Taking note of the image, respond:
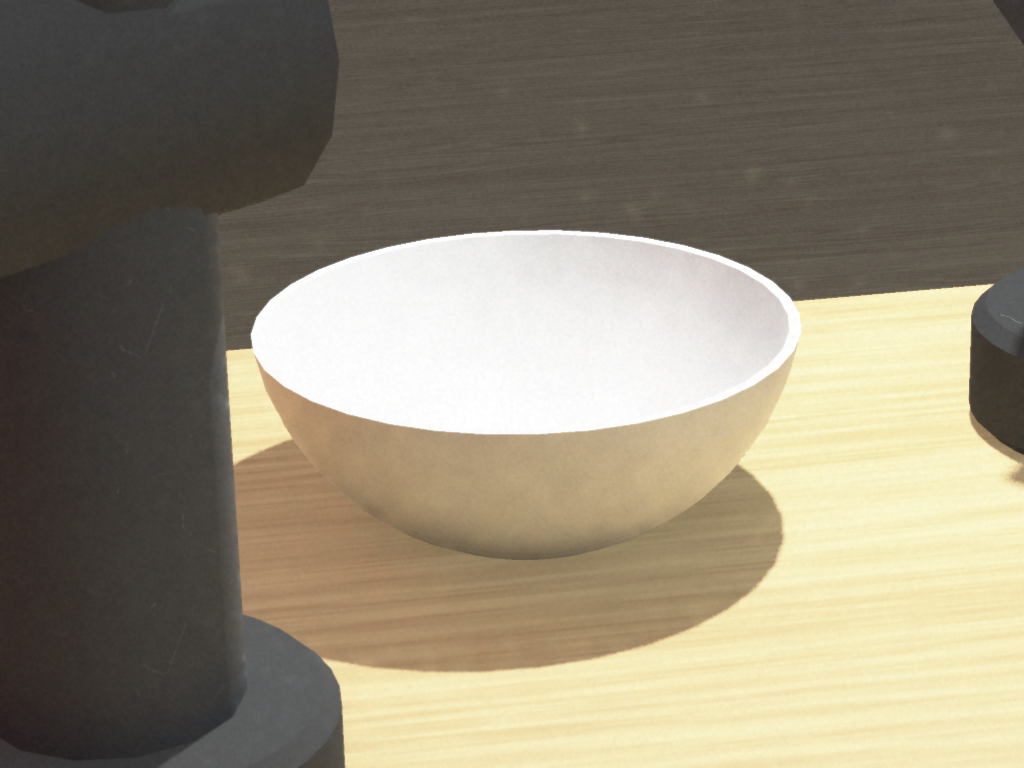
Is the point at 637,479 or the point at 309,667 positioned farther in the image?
the point at 637,479

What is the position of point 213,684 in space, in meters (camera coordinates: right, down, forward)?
(-0.065, 0.065, 0.715)

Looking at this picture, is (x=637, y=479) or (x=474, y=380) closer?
(x=637, y=479)

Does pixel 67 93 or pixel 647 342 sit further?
pixel 647 342

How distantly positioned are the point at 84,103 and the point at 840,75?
105.33 inches

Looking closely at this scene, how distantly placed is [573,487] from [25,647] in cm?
17.6

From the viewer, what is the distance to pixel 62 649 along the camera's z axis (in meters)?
0.697

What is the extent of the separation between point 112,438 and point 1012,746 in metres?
0.233

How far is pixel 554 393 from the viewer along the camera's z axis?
0.943 meters

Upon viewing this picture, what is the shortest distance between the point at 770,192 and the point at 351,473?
2.135 metres

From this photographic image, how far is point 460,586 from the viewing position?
860 mm

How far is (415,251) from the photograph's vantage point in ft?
3.087

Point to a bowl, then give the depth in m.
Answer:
(527, 369), 0.946 m

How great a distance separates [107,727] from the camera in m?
0.705

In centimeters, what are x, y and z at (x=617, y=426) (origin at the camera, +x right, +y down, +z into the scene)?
(2.6, 1.1, 81.8)

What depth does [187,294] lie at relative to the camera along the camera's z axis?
26.79 inches

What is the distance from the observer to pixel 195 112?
2.152 feet

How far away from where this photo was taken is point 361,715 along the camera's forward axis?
2.613ft
